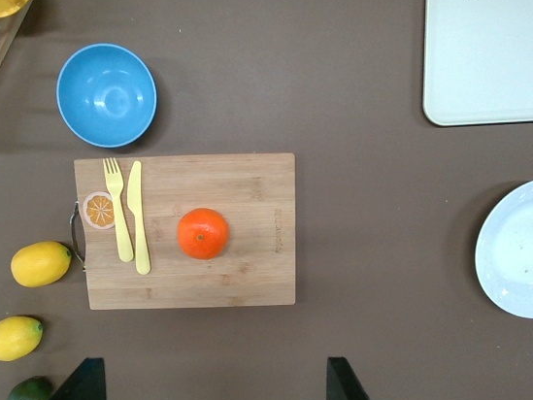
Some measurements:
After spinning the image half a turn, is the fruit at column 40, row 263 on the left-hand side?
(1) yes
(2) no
(2)
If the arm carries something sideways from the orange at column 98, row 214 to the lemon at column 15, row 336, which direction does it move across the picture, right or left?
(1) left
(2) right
(1)
